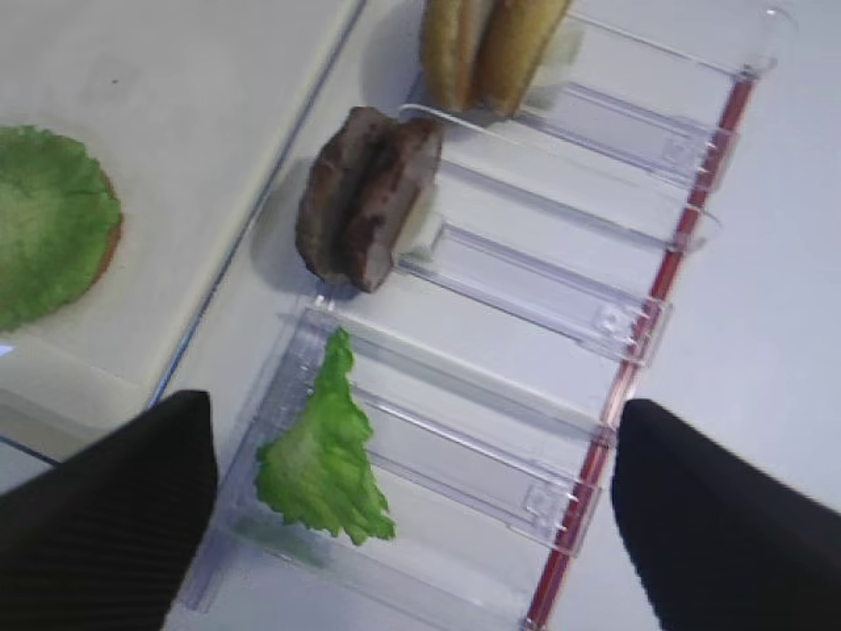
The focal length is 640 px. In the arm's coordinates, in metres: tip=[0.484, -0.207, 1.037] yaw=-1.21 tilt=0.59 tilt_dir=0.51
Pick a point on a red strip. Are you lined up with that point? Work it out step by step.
Red strip: pixel (626, 377)
Where the gripper would land: (462, 427)
Gap right in the image: about 0.089 m
Gap up in the image: about 0.027 m
Image right, in the arm's axes = (cos(yaw), sin(yaw)) = (cos(-1.21), sin(-1.21)) = (0.353, -0.936)
Image up, in the arm's axes = (-sin(yaw), cos(yaw)) = (0.936, 0.353)
Move = gap right * image right + gap up * image up = 0.089 * (0.353, -0.936) + 0.027 * (0.936, 0.353) = (0.057, -0.074) m
Goal = tip + move = (0.484, -0.207) + (0.057, -0.074) = (0.541, -0.281) m
Distance to move = sqrt(0.057^2 + (-0.074)^2) = 0.093 m
Lined up (within 0.02 m)? 0.093 >= 0.02, so no
